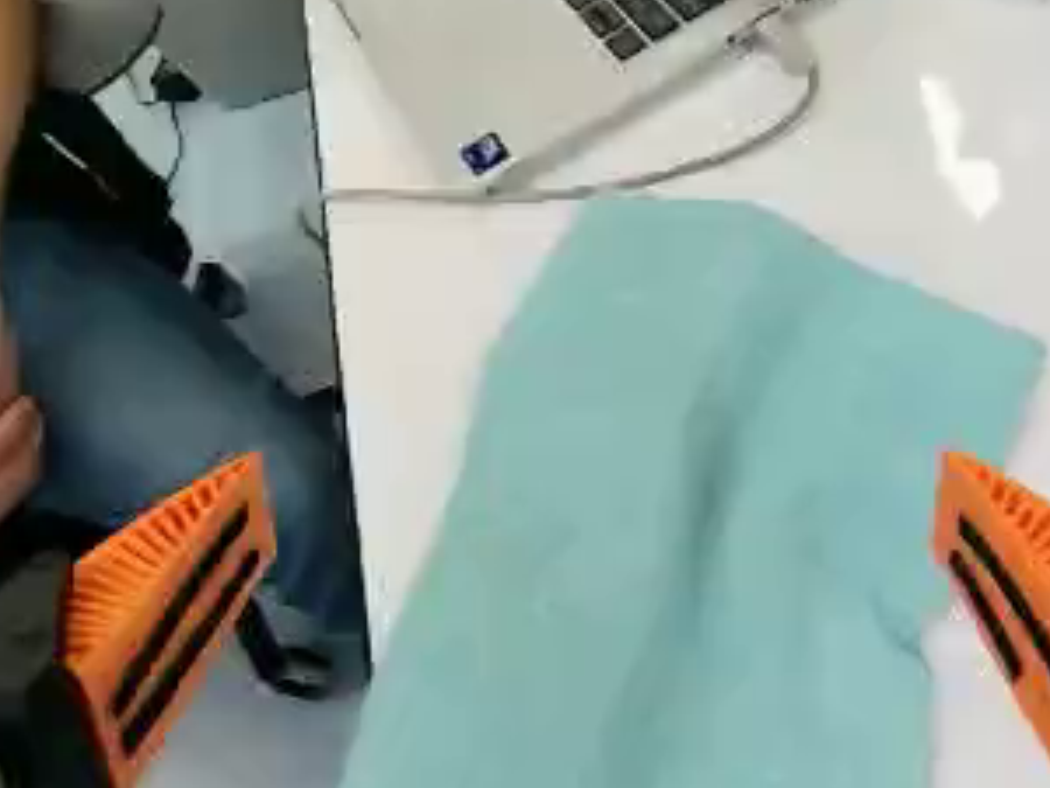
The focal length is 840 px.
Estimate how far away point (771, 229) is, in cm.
32.4
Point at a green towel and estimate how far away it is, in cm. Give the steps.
Pixel: (645, 744)
Endpoints: (439, 545), (925, 701)
Span in the image = √((925 - 439)² + (701 - 545)²) = 510 px
Actual span ≈ 16.1 cm
Distance from the camera = focal length · actual span / span in the image = 840 · 16.1 / 510 = 26.5 cm
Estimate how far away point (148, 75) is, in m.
1.694
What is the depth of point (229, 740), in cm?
102.4
